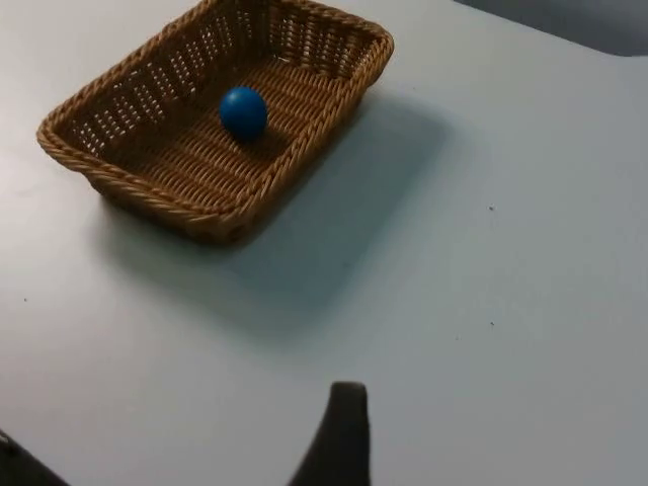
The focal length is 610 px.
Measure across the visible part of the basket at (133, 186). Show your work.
Actual size ~ 18.8 cm
Edge pixels: (154, 36), (307, 172)
Size in pixels = sqrt((307 - 154)**2 + (172 - 36)**2) = 205 px
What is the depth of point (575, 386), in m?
0.43
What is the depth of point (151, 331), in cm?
44.9
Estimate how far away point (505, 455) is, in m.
0.40
